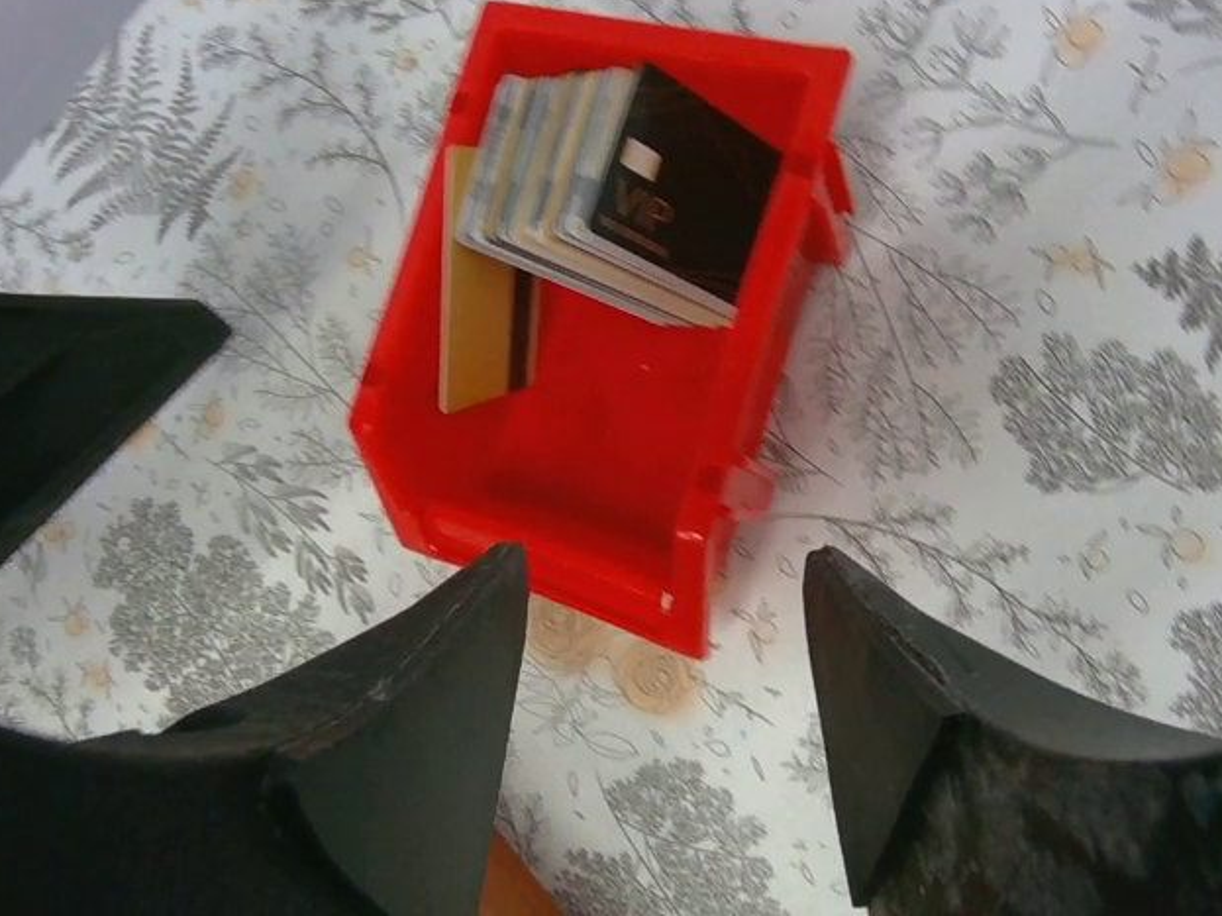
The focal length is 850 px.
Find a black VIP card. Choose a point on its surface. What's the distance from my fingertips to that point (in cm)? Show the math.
Where the fingertips would meet: at (664, 559), depth: about 14.9 cm
Black VIP card: at (693, 165), depth: about 25.9 cm
Forward = object depth - fingertip depth = 25.9 - 14.9 = 11.0 cm
Right of the fingertips: about 0.8 cm
Down from the fingertips: about -10.7 cm
Distance = sqrt(forward^2 + right^2 + down^2) = sqrt(11.0^2 + 0.8^2 + (-10.7)^2) = 15.4 cm
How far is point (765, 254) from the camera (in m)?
0.23
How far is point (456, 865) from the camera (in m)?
0.10
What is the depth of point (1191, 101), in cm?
27.1
